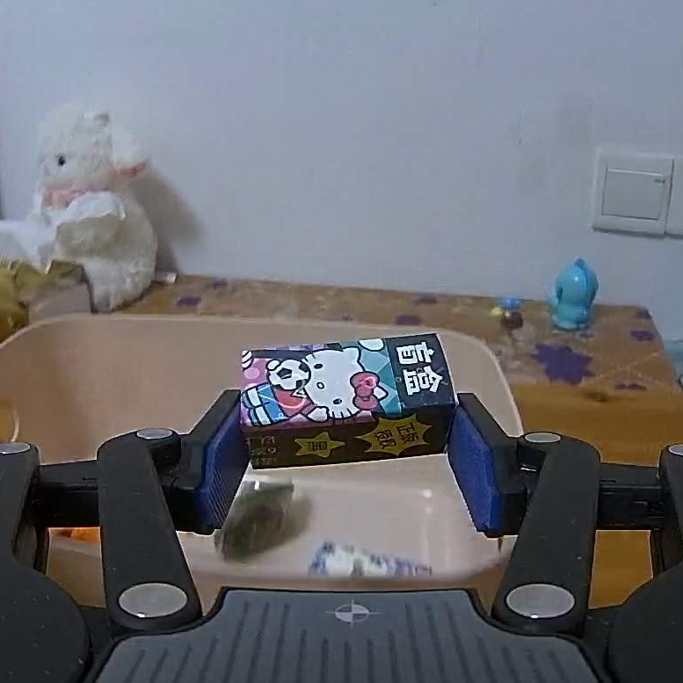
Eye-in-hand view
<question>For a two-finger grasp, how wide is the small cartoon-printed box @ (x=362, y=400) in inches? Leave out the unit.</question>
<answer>1.0</answer>
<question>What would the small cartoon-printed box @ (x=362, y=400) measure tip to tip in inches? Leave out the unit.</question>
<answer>1.8</answer>
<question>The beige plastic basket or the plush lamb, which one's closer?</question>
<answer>beige plastic basket</answer>
